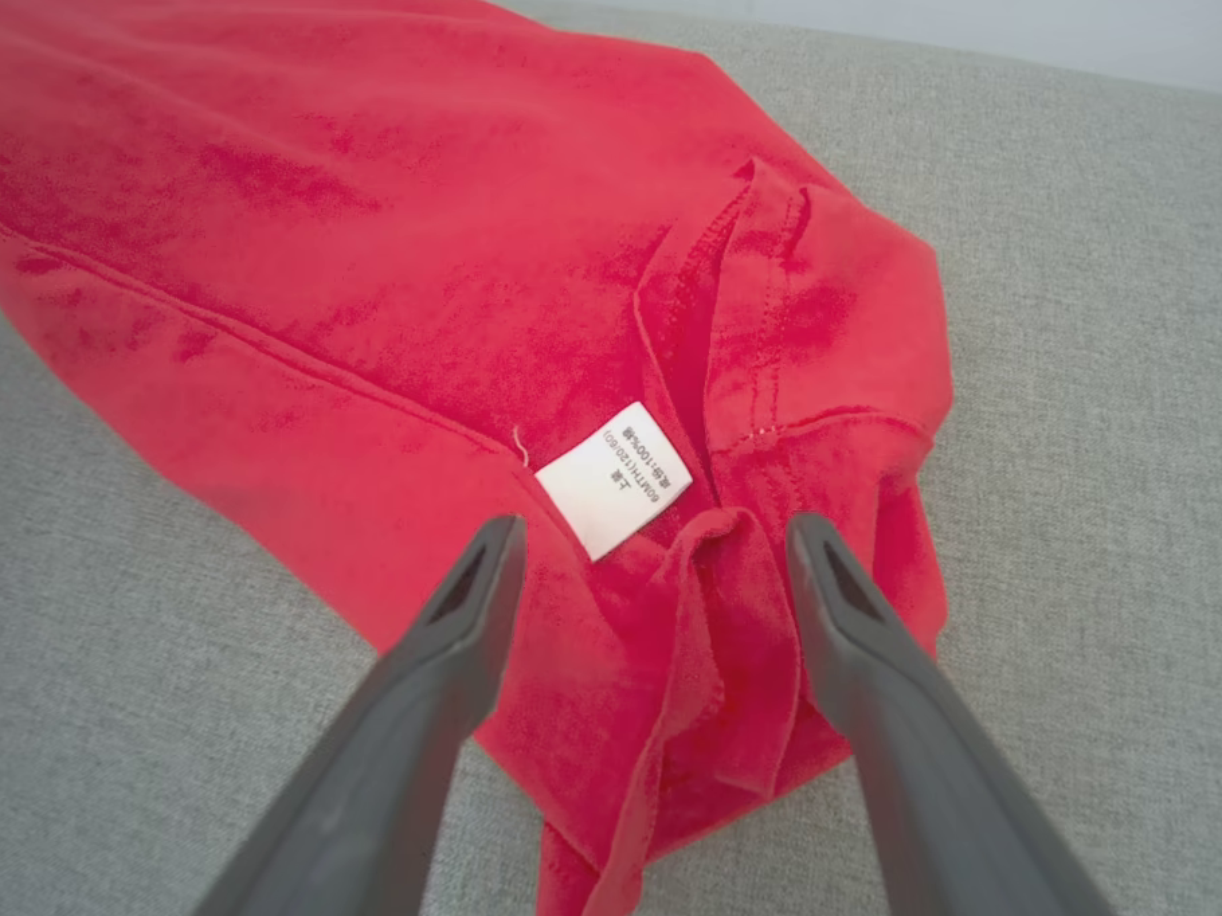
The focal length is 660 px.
- From this photo, how wide is the white care label? Round it. Write numbers in words.
- three centimetres
- What's the depth to the red cloth at pixel [371, 224]? Round it. Write numbers in words.
- nineteen centimetres
- Along the viewing direction, how far away is the white care label? Round it. Write numbers in words.
- sixteen centimetres
